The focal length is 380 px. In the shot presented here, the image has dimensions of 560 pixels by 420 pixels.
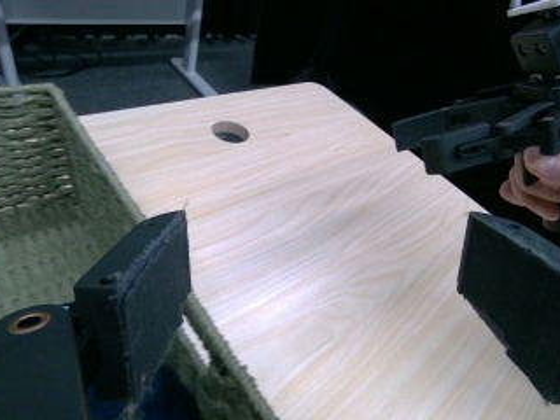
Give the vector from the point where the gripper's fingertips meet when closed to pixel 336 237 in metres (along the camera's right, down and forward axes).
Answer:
(0.049, 0.022, 0.304)

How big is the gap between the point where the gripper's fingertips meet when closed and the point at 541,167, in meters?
0.192

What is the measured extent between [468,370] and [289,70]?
1.631 meters

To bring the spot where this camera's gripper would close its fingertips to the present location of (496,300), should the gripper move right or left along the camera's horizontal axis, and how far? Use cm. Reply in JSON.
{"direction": "right", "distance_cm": 3.5}

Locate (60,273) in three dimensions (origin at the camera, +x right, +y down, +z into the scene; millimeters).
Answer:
(-172, 50, 302)

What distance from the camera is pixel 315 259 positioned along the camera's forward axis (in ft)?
1.267

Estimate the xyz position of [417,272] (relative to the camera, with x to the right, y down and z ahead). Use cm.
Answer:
(15.0, 6.8, 41.0)

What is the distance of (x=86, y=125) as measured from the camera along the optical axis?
1.455ft

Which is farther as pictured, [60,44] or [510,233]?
[60,44]

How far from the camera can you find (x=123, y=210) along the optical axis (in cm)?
22.7

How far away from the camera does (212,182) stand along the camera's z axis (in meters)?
0.429

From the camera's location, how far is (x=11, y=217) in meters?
0.327

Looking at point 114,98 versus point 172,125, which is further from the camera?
point 114,98

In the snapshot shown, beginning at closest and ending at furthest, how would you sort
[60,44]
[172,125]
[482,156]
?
[482,156] < [172,125] < [60,44]

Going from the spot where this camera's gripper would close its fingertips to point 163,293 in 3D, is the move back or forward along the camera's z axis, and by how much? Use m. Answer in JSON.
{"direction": "back", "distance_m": 0.033}

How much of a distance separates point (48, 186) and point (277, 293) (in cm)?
22.1

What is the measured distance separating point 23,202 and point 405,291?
0.365 m

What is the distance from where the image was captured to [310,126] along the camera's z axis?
1.866 ft

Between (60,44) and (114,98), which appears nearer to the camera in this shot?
(114,98)

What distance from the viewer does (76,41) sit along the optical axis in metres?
1.916

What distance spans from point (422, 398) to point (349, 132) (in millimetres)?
392

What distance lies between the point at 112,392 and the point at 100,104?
177.7cm

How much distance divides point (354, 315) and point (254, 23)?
248.5cm

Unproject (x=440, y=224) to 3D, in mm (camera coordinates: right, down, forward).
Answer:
(206, 19, 481)

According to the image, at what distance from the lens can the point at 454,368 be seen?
336 millimetres

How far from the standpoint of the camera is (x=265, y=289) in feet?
1.137

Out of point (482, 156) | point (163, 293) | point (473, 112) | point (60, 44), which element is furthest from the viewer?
point (60, 44)
